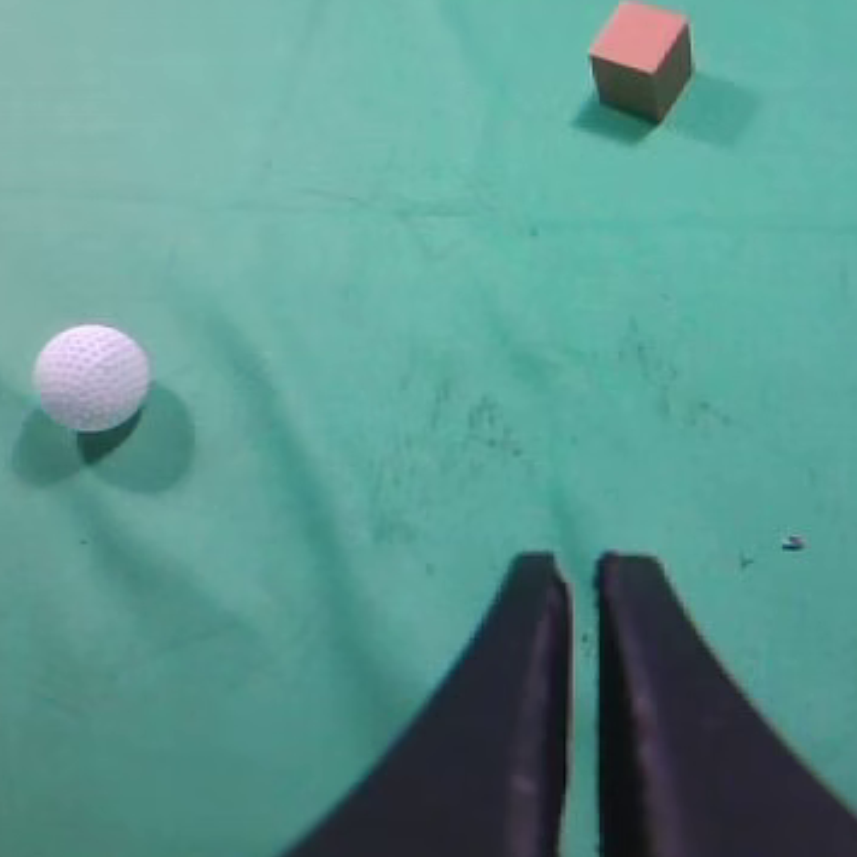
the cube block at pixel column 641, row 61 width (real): 4.3 cm.
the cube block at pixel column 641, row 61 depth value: 46.1 cm.
